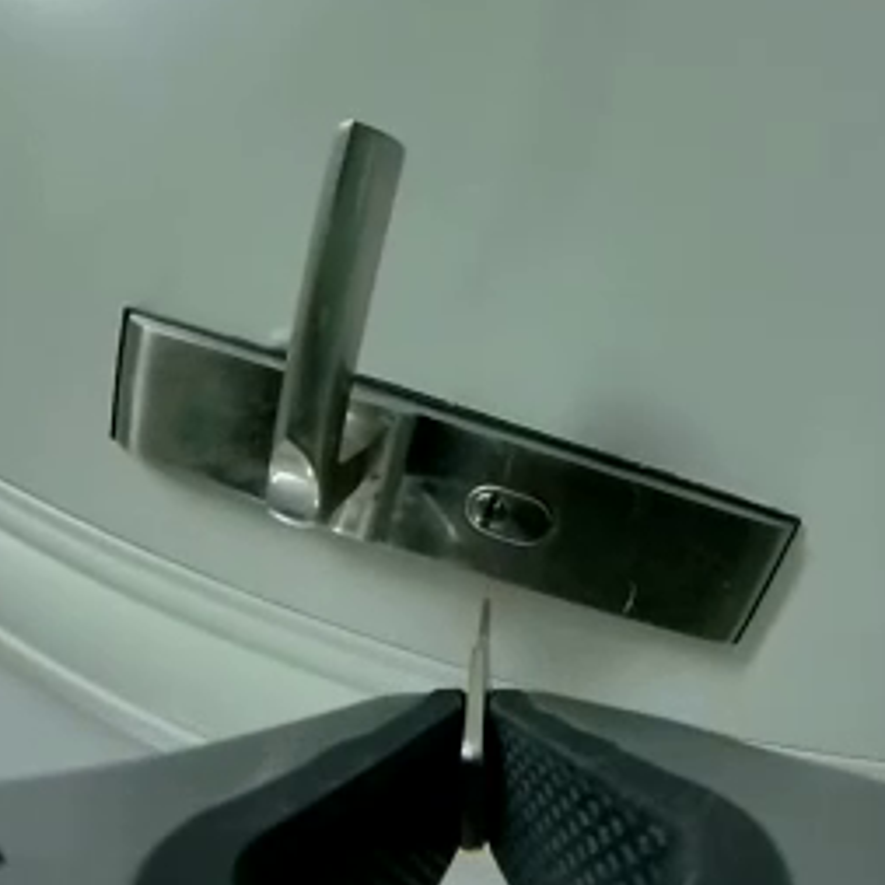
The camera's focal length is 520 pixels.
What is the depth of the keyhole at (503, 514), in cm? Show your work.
Physical size ~ 3.7 cm
Endpoints: (468, 502), (551, 530)
Size in the image = sqrt((551 - 468)**2 + (530 - 502)**2) = 88 px
Depth = focal length * physical size / size in the image = 520 * 3.7 / 88 = 21.9 cm
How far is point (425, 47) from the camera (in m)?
0.18
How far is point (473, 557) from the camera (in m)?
0.23
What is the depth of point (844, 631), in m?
0.23
